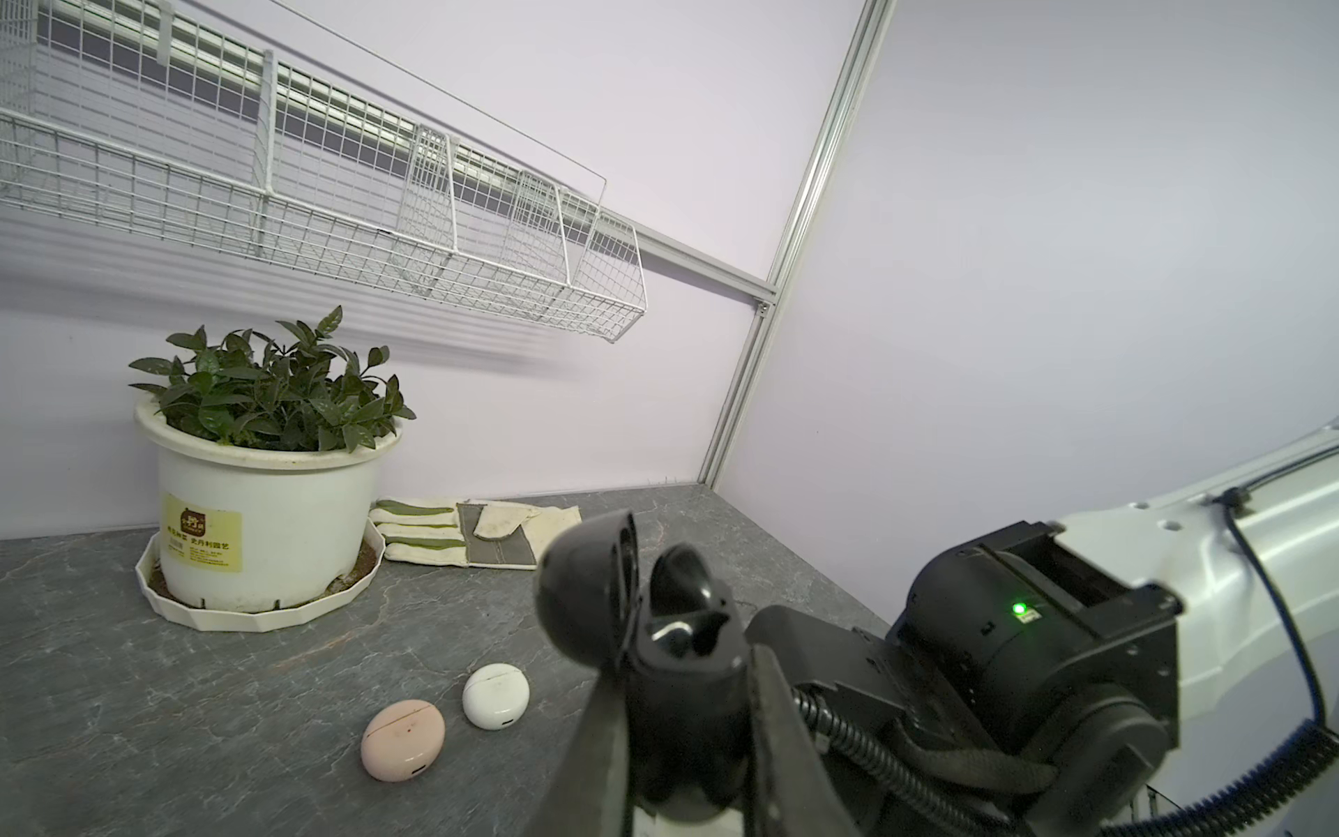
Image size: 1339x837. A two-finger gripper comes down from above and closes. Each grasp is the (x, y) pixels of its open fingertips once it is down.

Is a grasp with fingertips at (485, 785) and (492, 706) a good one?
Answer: No

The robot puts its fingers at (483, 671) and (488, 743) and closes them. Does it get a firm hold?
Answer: Yes

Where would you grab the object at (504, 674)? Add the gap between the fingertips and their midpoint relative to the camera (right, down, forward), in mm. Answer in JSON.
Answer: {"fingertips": [[448, 697], [537, 711]], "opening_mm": 69, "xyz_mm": [-147, 217, 372]}

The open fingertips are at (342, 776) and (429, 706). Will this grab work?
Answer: Yes

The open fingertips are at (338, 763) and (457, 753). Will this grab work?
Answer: Yes

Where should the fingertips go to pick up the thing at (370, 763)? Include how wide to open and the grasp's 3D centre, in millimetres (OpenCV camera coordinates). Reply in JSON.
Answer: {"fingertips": [[342, 751], [457, 747]], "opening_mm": 70, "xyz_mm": [-189, 215, 320]}

